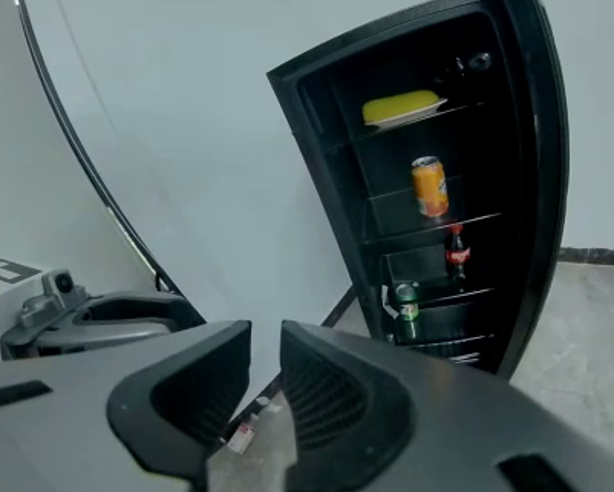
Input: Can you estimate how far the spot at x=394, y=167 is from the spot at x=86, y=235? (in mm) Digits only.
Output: 1013
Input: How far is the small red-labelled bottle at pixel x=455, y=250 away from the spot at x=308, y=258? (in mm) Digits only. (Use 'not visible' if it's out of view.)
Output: 580
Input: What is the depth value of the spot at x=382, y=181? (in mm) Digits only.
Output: 663
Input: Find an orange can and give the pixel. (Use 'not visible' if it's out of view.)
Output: x=429, y=189
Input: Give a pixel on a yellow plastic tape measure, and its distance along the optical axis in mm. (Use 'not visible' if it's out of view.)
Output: not visible
